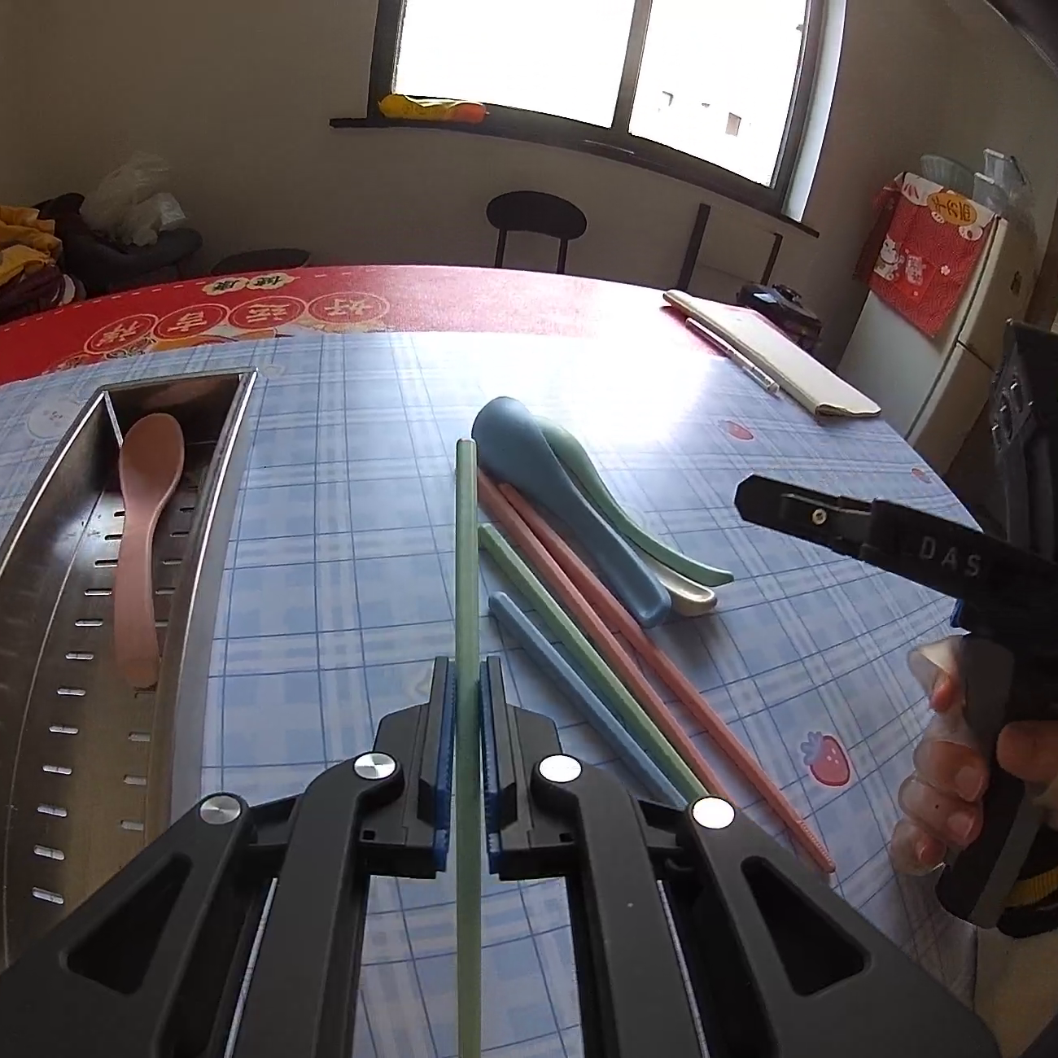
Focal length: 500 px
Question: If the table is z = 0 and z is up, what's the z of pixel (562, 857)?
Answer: Its height is 79 mm.

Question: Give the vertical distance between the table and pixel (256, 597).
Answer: It's 0 mm up.

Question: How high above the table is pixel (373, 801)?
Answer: Its height is 75 mm.

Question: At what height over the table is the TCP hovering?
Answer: The tips are 39 mm up.

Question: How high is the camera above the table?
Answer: The camera is at 157 mm.

